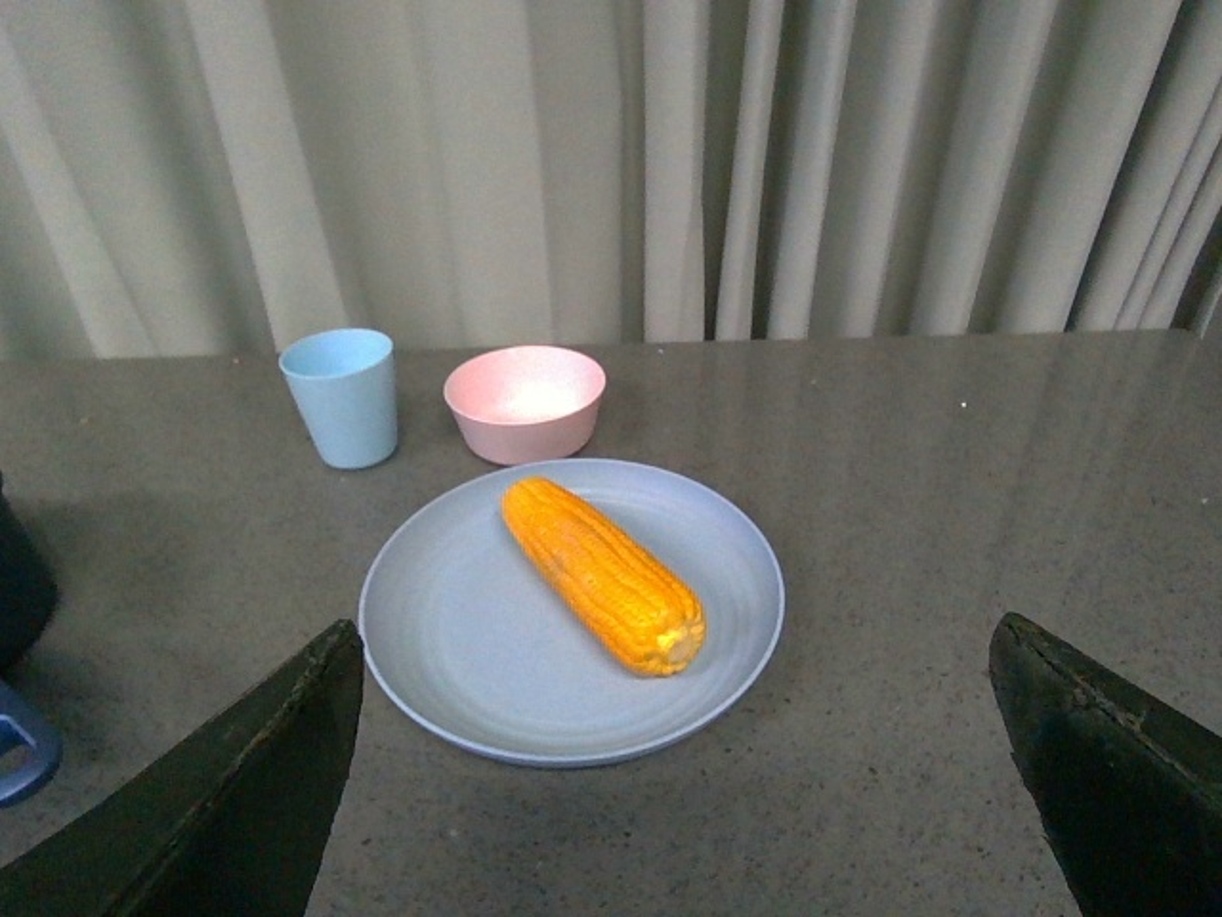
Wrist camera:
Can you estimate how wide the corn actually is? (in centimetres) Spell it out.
five centimetres
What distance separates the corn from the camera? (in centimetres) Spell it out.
thirty-nine centimetres
